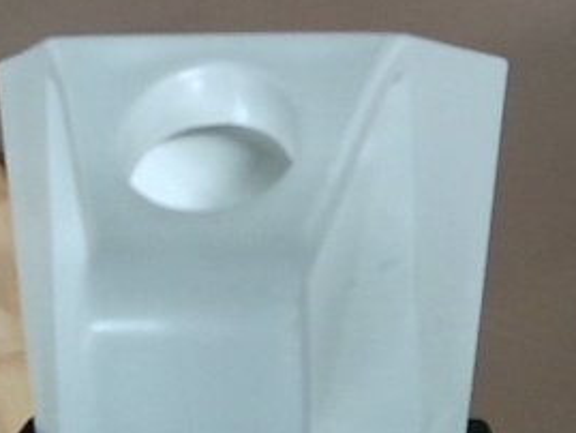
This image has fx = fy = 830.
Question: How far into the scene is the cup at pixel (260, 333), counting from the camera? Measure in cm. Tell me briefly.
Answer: Seen from the camera, the cup at pixel (260, 333) lies at a depth of 10.8 centimeters.

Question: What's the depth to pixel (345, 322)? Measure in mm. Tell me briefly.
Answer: In this image, the depth of pixel (345, 322) is roughly 138 millimeters.

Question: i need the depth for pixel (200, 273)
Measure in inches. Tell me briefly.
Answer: Pixel (200, 273) lies at roughly 4.4 inches from the camera.

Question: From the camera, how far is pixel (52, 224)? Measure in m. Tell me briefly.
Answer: The z-distance from the camera to pixel (52, 224) is 0.140 meters.

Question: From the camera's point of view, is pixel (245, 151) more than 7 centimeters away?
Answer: yes

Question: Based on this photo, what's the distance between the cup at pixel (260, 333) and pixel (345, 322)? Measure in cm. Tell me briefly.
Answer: The actual distance between the cup at pixel (260, 333) and pixel (345, 322) is close to 3.2 centimeters.

